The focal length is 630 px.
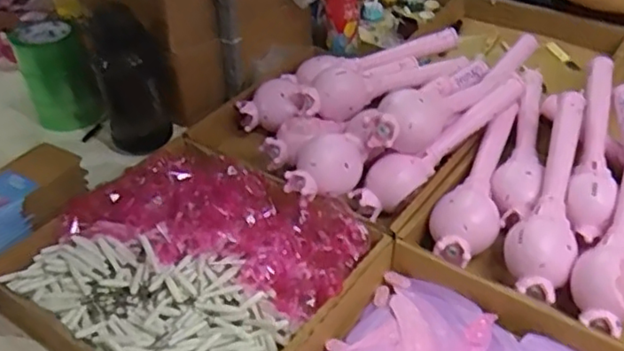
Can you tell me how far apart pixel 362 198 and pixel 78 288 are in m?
0.383

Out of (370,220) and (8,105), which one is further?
(8,105)

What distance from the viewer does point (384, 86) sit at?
1014 mm

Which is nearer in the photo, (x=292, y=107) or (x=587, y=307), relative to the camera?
(x=587, y=307)

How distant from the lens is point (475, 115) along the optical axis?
92.4 centimetres

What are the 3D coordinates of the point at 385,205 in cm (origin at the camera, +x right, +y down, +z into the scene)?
(10.0, 4.1, 86.4)

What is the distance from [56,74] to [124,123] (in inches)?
5.88

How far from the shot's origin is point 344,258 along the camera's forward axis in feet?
2.538

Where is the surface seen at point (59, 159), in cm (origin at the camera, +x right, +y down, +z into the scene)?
(-36.0, -2.2, 90.1)

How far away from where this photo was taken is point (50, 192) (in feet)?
2.819

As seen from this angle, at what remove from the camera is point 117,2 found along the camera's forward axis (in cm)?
90.5

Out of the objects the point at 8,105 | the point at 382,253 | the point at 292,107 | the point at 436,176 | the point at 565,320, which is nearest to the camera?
the point at 565,320

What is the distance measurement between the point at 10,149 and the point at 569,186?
884 millimetres

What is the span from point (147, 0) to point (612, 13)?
0.875m

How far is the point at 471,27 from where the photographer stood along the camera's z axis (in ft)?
4.331

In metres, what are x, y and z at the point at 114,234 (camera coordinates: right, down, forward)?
(-0.260, 0.078, 0.834)

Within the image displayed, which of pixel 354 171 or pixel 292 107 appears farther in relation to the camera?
pixel 292 107

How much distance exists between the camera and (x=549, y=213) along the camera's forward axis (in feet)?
2.548

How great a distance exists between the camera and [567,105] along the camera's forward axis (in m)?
0.872

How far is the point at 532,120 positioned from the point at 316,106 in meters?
0.325

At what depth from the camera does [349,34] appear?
1148 mm

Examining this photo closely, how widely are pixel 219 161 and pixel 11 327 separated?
1.067 ft

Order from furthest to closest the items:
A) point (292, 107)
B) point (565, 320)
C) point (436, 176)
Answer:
point (292, 107)
point (436, 176)
point (565, 320)
